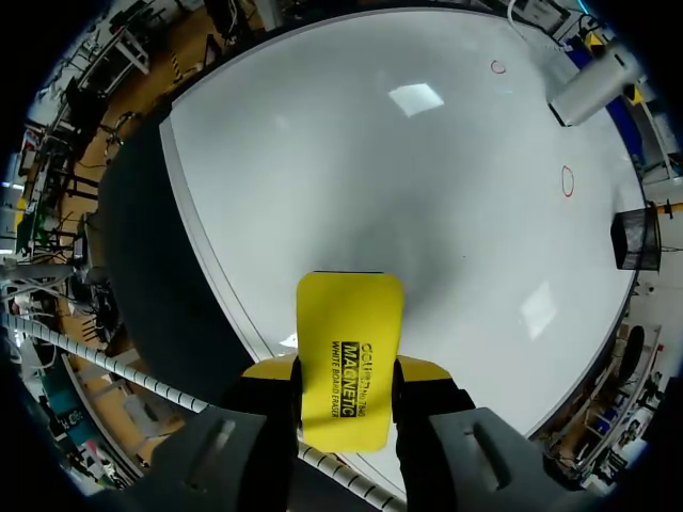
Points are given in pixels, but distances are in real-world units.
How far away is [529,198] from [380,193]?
0.475ft

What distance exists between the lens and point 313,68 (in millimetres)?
152

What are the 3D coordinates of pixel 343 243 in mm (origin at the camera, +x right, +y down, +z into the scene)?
(-3, -12, 152)

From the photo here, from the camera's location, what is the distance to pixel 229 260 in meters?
0.153

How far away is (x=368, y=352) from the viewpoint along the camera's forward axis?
90 mm

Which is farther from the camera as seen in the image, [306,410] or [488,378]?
[488,378]

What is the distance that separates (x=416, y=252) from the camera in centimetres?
15.2

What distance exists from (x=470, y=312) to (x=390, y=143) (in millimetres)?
142

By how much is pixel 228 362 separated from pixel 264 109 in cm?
21.6

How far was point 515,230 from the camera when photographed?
15.1cm

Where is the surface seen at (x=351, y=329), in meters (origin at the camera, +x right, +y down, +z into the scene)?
(0.002, 0.028, 0.090)

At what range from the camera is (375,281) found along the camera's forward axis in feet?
0.301

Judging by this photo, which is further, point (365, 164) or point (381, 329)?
point (365, 164)

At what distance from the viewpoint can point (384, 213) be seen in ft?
0.498

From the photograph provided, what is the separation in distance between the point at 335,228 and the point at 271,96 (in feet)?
0.452

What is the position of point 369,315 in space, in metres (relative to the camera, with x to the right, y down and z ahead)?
(0.009, 0.022, 0.091)

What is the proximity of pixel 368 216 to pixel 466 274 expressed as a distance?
0.279 ft

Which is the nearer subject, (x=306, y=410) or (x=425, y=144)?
(x=306, y=410)

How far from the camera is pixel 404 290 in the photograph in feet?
0.499

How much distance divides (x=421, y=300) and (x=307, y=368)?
0.095 m

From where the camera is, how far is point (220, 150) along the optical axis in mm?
153
